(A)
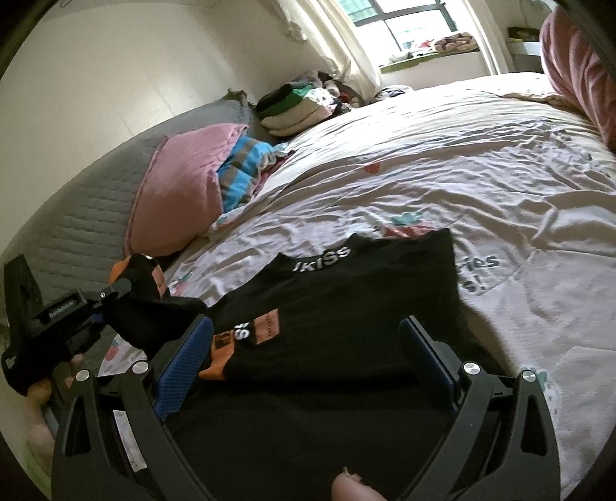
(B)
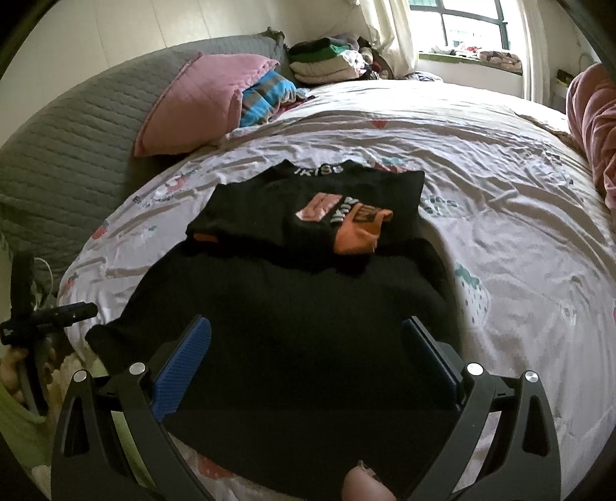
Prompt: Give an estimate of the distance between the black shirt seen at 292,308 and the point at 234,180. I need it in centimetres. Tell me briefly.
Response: 39.7 cm or so.

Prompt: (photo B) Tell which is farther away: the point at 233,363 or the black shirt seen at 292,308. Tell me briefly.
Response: The black shirt seen at 292,308 sits farther back.

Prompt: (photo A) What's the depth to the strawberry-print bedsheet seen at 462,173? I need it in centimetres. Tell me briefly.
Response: 34.1 cm from the camera.

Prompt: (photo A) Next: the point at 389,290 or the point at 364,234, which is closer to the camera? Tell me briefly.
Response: The point at 389,290, by the look of it.

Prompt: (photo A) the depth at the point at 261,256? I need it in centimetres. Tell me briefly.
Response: Approximately 48.6 cm.

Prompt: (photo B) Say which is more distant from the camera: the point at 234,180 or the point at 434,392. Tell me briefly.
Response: The farther one is the point at 234,180.

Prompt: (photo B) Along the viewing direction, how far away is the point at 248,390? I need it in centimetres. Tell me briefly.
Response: That's 17.6 cm.

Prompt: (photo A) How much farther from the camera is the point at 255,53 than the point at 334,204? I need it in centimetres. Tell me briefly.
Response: Just about 146.9 cm.

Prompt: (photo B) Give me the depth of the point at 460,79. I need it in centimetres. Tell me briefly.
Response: 159.7 cm, roughly.

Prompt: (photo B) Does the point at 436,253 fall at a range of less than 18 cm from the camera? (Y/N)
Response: N

